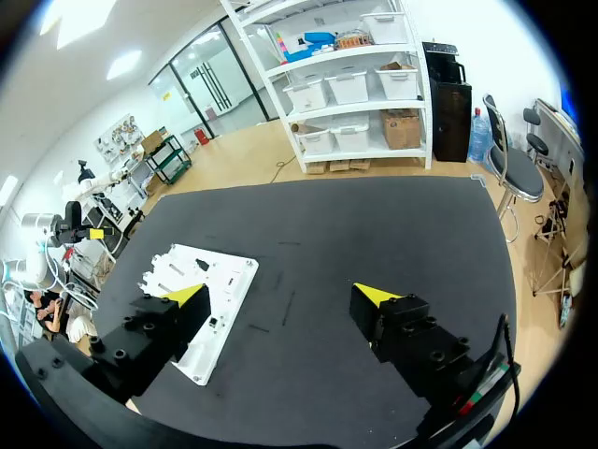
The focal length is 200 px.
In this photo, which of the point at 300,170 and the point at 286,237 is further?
the point at 300,170

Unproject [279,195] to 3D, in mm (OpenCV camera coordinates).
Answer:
(-20, -55, 473)

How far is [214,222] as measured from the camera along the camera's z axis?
502 millimetres

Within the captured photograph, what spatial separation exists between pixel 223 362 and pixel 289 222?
11.53 inches

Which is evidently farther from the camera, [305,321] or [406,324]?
[305,321]

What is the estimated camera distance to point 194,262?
41.9 cm

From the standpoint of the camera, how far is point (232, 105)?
3000mm

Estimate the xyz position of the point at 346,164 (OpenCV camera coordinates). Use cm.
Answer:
(47.1, -44.5, 152.0)

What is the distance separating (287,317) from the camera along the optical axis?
268mm

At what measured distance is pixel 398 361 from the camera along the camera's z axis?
0.05m

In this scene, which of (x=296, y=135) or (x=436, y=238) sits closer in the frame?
(x=436, y=238)

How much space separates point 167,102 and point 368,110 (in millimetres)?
4027

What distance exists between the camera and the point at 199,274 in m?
0.38

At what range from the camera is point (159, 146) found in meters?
2.62

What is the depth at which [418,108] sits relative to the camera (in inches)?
37.81

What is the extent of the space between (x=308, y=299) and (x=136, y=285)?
0.53m

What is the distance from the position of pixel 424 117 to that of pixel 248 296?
150.7 centimetres
